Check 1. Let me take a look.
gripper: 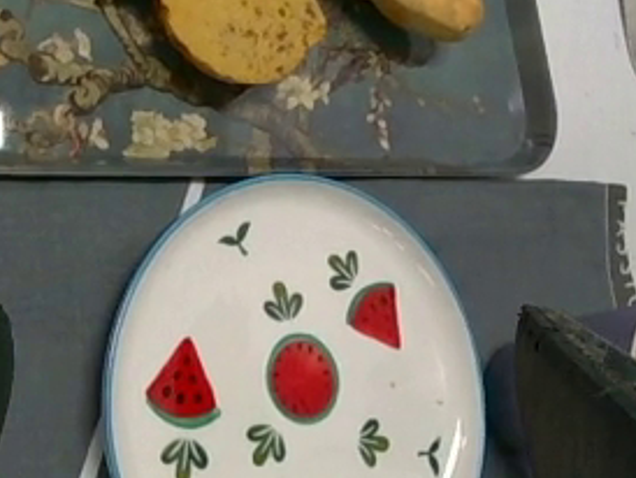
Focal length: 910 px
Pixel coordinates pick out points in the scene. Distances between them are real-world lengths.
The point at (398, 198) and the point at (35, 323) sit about 202 mm from each other.
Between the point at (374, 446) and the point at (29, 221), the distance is 192 mm.
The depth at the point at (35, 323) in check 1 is 348 mm.
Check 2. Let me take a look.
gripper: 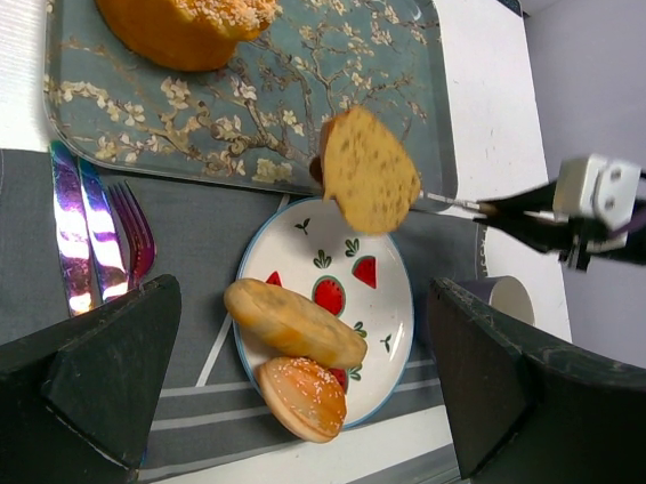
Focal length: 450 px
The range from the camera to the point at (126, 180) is 317 mm.
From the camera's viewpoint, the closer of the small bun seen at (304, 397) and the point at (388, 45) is the small bun seen at (304, 397).
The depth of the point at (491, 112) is 679 mm.
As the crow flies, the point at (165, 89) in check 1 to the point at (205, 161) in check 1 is 37 mm.
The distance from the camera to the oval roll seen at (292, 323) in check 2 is 324 mm.
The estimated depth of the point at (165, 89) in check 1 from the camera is 407 mm.
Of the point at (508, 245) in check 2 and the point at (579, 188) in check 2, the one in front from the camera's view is the point at (579, 188) in check 2.
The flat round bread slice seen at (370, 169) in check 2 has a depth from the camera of 348 mm.
